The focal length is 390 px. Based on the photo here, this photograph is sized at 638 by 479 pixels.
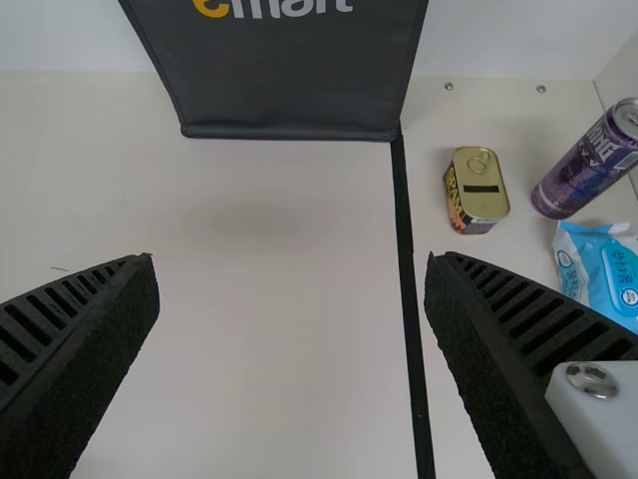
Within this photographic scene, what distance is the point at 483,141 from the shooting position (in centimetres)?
54.4

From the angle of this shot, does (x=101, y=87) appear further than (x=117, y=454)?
Yes

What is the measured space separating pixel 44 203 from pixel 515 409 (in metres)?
0.581

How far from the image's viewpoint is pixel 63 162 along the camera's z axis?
52.1 centimetres

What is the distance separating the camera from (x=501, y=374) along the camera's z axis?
0.070m

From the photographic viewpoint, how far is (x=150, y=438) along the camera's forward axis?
1.261ft

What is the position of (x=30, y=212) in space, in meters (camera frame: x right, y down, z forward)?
(-0.365, -0.034, 0.488)

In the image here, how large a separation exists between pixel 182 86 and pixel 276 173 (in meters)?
0.152

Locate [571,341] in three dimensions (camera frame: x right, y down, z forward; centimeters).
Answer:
(4.8, 2.0, 7.4)

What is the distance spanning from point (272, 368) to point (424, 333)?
0.169 metres

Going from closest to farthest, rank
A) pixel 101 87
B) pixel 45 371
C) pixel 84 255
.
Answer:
pixel 45 371, pixel 84 255, pixel 101 87

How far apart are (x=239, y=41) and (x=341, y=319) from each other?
1.039 ft

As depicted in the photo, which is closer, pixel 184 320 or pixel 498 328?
pixel 498 328

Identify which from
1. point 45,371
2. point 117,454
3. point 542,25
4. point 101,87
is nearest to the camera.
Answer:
point 45,371

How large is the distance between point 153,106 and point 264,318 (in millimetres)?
356

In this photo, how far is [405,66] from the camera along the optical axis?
43.4cm

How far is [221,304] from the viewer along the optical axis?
44.2 centimetres

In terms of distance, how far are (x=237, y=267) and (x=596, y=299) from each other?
1.279 ft

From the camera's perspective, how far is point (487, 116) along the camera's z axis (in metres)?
0.564

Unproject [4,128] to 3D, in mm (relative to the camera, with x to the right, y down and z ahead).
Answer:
(-443, -155, 544)

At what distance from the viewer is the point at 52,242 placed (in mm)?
471

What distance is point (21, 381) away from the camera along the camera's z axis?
0.216 feet

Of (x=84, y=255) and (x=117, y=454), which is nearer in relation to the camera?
(x=117, y=454)
